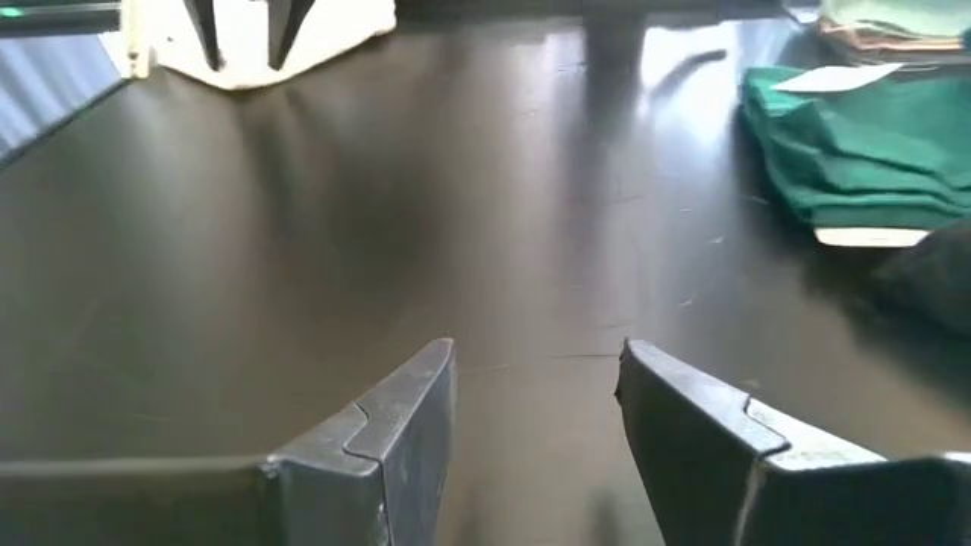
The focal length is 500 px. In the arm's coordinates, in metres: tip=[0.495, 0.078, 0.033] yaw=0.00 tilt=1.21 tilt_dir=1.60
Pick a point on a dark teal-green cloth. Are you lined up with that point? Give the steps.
Dark teal-green cloth: at (868, 144)
Spot straight below the gripper: (544, 444)
Gap right in the picture ≈ 0.137 m
Gap up in the picture ≈ 0.112 m
Picture right, in the arm's axes = (cos(yaw), sin(yaw)) = (cos(0.00), sin(0.00)) = (1.000, 0.000)
Picture up, in the arm's axes = (-sin(yaw), cos(yaw)) = (0.000, 1.000)
Move = gap right * picture right + gap up * picture up = 0.137 * (1.000, 0.000) + 0.112 * (0.000, 1.000) = (0.137, 0.112) m
Goal = tip + move = (0.495, 0.078) + (0.137, 0.112) = (0.632, 0.190) m
Length of the move = sqrt(0.137^2 + 0.112^2) = 0.177 m
Lined up (within 0.02 m)? 0.177 >= 0.02, so no
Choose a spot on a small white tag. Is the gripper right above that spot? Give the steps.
Small white tag: at (830, 78)
Spot straight below the gripper: (544, 444)
Gap right in the picture ≈ 0.147 m
Gap up in the picture ≈ 0.168 m
Picture right, in the arm's axes = (cos(yaw), sin(yaw)) = (cos(0.00), sin(0.00)) = (1.000, 0.000)
Picture up, in the arm's axes = (-sin(yaw), cos(yaw)) = (0.000, 1.000)
Move = gap right * picture right + gap up * picture up = 0.147 * (1.000, 0.000) + 0.168 * (0.000, 1.000) = (0.147, 0.168) m
Goal = tip + move = (0.495, 0.078) + (0.147, 0.168) = (0.642, 0.246) m
Length of the move = sqrt(0.147^2 + 0.168^2) = 0.223 m
Lined up (within 0.02 m)? 0.223 >= 0.02, so no
